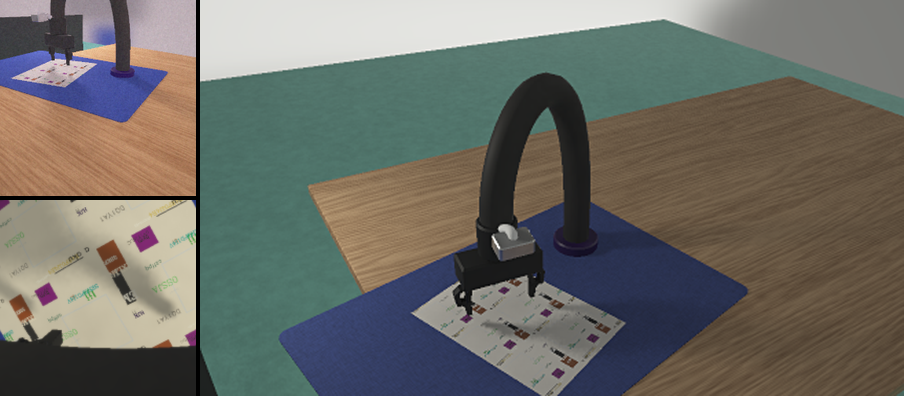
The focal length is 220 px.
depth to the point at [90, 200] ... 16.8 centimeters
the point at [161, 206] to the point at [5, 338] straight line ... 18.8 centimeters
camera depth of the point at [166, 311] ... 17.8 centimeters
